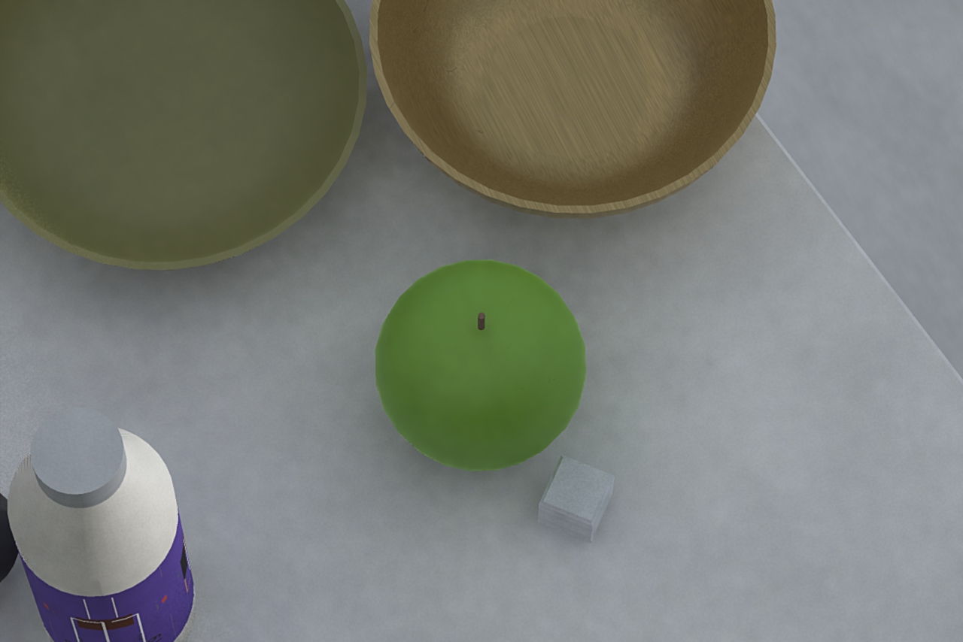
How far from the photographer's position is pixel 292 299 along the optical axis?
131.0 cm

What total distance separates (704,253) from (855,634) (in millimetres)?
160

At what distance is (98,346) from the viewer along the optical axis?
4.272ft

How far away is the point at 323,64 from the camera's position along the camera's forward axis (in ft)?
4.362

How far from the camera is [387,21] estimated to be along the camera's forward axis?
131.2 centimetres

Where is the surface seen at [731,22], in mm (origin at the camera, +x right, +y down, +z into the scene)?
(96, -114, 1328)

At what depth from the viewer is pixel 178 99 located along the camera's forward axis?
1339mm

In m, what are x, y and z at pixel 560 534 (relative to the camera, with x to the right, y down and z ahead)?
(0.029, 0.078, 1.274)

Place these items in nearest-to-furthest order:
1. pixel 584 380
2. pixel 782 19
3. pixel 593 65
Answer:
1. pixel 584 380
2. pixel 593 65
3. pixel 782 19

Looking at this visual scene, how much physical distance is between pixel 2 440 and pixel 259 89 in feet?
0.560

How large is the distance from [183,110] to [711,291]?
0.704ft

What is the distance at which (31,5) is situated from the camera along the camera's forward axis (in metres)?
1.333

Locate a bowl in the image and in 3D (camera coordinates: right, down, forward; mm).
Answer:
(174, 122), at (-118, -76, 1335)

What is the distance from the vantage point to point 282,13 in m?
1.341

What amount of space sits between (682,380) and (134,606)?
0.238 m

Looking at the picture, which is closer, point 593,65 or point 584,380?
point 584,380

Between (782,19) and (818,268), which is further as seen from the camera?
(782,19)

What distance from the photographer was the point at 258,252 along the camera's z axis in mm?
1318
